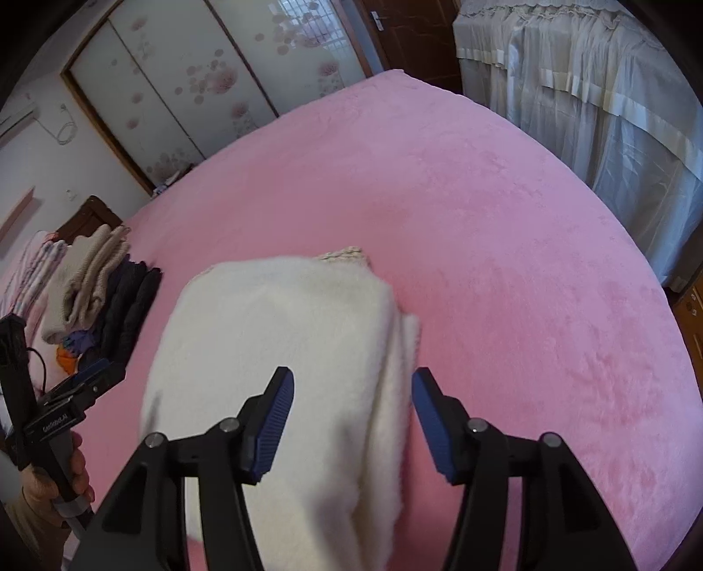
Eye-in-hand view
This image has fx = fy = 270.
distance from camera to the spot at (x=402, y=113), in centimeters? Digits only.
51.5
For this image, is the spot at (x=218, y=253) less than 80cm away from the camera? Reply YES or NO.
YES
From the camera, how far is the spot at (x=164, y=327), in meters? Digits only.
0.396
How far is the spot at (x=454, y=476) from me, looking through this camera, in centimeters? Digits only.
6.2
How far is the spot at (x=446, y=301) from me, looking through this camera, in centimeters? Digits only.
23.2
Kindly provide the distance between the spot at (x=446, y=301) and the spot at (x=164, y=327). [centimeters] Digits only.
45.3
